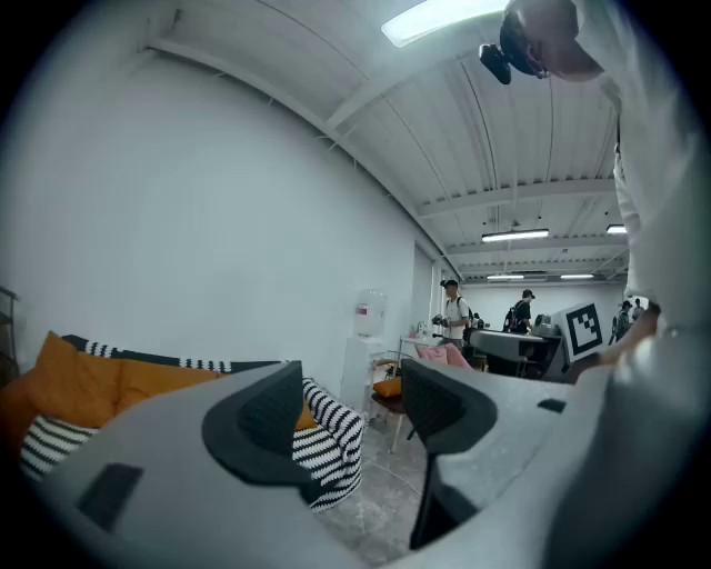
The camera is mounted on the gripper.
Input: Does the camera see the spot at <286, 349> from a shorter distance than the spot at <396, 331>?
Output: yes
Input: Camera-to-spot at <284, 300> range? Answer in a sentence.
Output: The camera is 1.19 meters from the spot at <284, 300>.
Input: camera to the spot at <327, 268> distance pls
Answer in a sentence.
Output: Its depth is about 1.50 meters.
